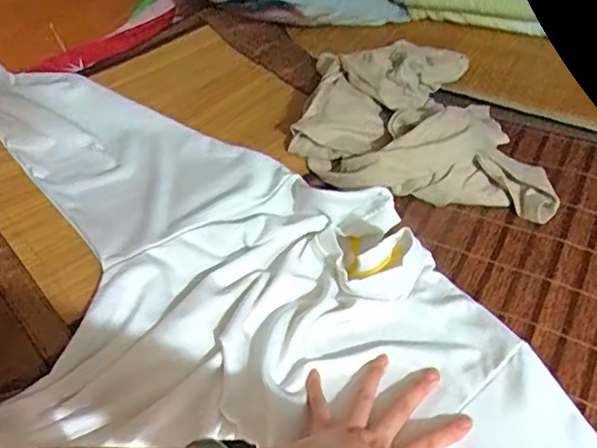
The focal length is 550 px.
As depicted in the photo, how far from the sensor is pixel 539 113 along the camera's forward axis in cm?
75.2

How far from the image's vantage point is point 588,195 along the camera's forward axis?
656 mm

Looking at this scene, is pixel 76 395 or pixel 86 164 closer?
pixel 76 395

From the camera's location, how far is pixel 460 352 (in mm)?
532

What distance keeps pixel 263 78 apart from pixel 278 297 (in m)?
0.333

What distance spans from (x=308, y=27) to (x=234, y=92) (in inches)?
7.10

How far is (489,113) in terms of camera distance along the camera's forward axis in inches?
29.64

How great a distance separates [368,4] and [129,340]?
61.6 cm

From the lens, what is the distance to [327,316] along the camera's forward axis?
1.839 ft

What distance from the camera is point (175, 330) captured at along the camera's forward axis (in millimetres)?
534

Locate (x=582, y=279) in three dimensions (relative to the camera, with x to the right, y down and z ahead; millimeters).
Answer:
(299, 58, 584)

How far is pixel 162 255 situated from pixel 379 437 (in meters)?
0.282

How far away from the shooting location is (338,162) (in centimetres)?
67.3

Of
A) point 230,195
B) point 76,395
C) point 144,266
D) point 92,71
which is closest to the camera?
point 76,395

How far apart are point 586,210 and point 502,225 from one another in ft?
0.322

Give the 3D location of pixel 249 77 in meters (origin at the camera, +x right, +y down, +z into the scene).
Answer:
(-0.068, -0.202, 0.765)

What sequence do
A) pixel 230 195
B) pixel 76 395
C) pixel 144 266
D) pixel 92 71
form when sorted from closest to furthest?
pixel 76 395 → pixel 144 266 → pixel 230 195 → pixel 92 71

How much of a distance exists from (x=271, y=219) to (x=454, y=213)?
0.220 metres

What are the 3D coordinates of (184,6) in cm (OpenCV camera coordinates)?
(-16.4, -31.3, 79.9)

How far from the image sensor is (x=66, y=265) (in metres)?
0.577

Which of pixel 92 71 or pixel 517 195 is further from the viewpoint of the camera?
pixel 92 71

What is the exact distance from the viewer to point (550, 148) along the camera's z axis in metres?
0.707

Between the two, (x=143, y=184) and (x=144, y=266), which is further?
(x=143, y=184)
